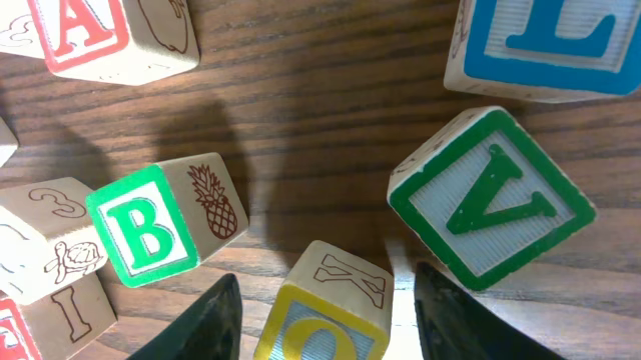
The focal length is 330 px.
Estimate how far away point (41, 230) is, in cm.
10.1
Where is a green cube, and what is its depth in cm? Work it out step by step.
Pixel: (491, 204)
Edge pixels: (433, 250), (542, 150)
Apparent size = √((542 - 433)² + (250 - 150)²) = 148 px
Real size ≈ 2.9 cm
Distance = focal length × real size / apparent size = 330 × 2.9 / 148 = 6.5 cm
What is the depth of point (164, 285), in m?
0.13
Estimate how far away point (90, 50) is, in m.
0.08
